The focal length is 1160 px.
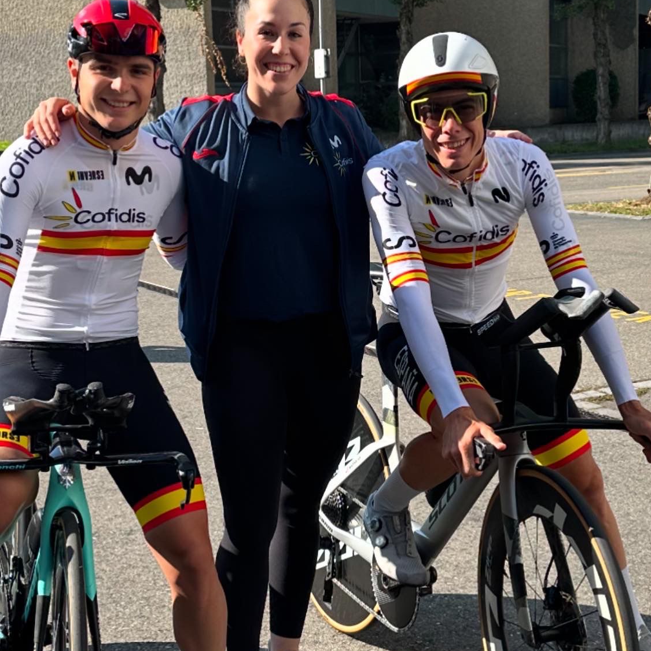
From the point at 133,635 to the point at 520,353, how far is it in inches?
67.6

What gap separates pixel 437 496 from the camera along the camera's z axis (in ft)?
12.1

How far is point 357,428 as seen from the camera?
13.7 feet

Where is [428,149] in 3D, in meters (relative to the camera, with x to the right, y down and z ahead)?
(0.30, -0.52, 3.40)

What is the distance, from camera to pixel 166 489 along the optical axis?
3035mm

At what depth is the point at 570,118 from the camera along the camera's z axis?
46448 millimetres

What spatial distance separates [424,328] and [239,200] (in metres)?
0.63

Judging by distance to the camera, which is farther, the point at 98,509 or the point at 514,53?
the point at 514,53

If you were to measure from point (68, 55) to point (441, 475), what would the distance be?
1.60m

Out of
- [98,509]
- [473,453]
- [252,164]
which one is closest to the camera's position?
[473,453]

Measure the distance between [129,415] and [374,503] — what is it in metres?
0.96

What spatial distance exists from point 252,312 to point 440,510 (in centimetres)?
86

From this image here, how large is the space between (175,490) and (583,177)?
23248mm

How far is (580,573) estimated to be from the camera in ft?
9.53

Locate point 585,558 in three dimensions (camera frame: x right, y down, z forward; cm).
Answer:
(63, 56, 283)

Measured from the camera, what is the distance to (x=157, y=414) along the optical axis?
315cm

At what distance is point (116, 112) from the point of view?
10.1ft

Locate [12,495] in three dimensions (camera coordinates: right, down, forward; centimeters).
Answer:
(-80, 44, 299)

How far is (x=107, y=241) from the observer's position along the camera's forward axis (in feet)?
10.3

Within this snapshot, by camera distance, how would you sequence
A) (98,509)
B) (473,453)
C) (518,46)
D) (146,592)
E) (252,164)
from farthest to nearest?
(518,46)
(98,509)
(146,592)
(252,164)
(473,453)

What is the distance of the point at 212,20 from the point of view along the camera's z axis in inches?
1456

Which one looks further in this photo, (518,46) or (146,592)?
(518,46)

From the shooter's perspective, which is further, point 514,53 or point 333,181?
point 514,53
